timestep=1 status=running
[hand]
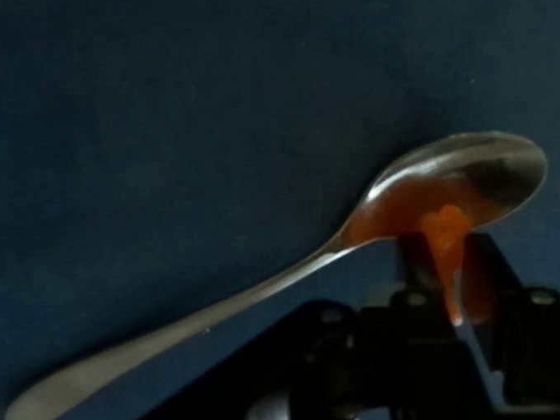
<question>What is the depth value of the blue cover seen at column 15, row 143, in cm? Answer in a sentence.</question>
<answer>The z-distance from the camera to the blue cover seen at column 15, row 143 is 15.5 centimetres.</answer>
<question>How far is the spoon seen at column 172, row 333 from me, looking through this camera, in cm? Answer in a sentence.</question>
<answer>In this image, the depth of the spoon seen at column 172, row 333 is roughly 18.5 centimetres.</answer>
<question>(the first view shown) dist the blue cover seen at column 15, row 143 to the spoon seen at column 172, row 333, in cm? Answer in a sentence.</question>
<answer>The real-world distance between the blue cover seen at column 15, row 143 and the spoon seen at column 172, row 333 is approximately 6.9 centimetres.</answer>
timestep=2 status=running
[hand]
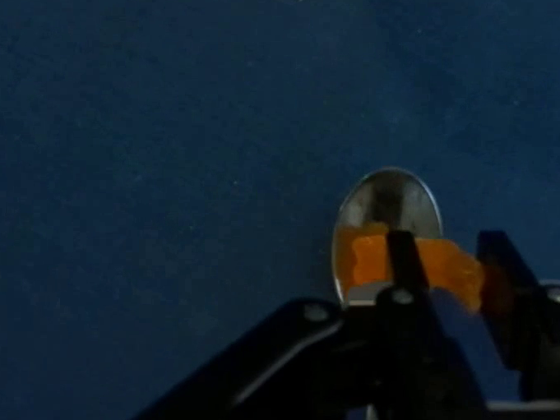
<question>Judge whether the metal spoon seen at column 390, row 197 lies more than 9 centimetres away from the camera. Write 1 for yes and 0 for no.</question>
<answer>1</answer>
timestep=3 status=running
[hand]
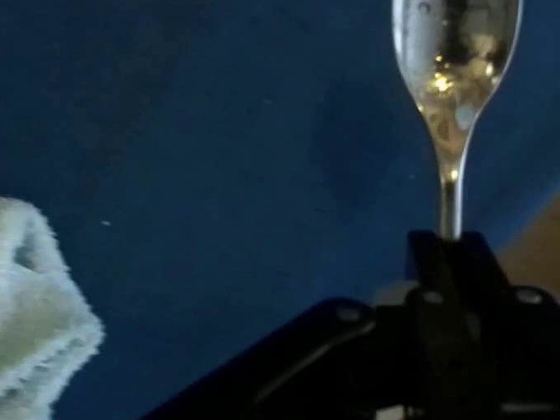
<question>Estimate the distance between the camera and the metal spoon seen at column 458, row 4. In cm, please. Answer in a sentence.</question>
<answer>The metal spoon seen at column 458, row 4 is at a depth of 15.4 centimetres.</answer>
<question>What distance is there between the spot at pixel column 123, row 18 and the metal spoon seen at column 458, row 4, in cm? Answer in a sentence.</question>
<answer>Between the spot at pixel column 123, row 18 and the metal spoon seen at column 458, row 4, the distance is 13.8 centimetres.</answer>
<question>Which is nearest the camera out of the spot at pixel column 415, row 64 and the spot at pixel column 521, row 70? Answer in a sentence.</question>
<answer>From the camera's viewpoint, the closer of the spot at pixel column 415, row 64 and the spot at pixel column 521, row 70 is the spot at pixel column 415, row 64.</answer>
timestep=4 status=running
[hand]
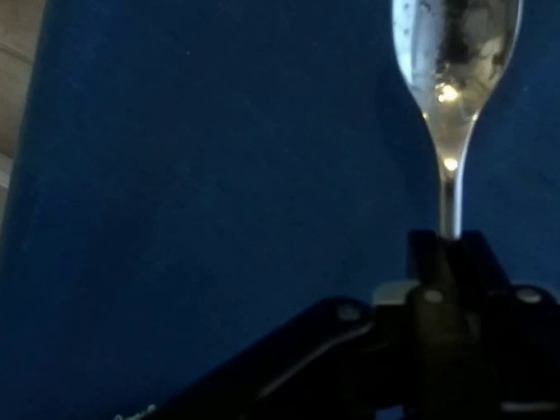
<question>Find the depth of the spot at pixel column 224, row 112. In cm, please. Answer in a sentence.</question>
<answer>Looking through the camera, the spot at pixel column 224, row 112 is about 20.2 centimetres away.</answer>
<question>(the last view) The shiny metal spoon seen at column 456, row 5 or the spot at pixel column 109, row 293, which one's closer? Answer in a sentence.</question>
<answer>Comparing the spot at pixel column 109, row 293 and the shiny metal spoon seen at column 456, row 5, the smaller distance from the camera belongs to the shiny metal spoon seen at column 456, row 5.</answer>
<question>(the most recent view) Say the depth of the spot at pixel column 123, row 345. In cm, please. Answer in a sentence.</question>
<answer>Measured from the camera, the spot at pixel column 123, row 345 is 22.9 centimetres away.</answer>
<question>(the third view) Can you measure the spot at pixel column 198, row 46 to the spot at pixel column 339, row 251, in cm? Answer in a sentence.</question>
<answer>The spot at pixel column 198, row 46 and the spot at pixel column 339, row 251 are 11.6 centimetres apart.</answer>
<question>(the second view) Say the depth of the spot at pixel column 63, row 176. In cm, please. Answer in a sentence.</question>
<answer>The spot at pixel column 63, row 176 has a depth from the camera of 19.9 centimetres.</answer>
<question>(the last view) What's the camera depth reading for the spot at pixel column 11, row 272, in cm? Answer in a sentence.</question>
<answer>The distance between the lens and the spot at pixel column 11, row 272 is 23.1 centimetres.</answer>
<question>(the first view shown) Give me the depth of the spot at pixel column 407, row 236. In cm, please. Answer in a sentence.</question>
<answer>By my estimate, the spot at pixel column 407, row 236 is 16.1 centimetres from the camera.</answer>
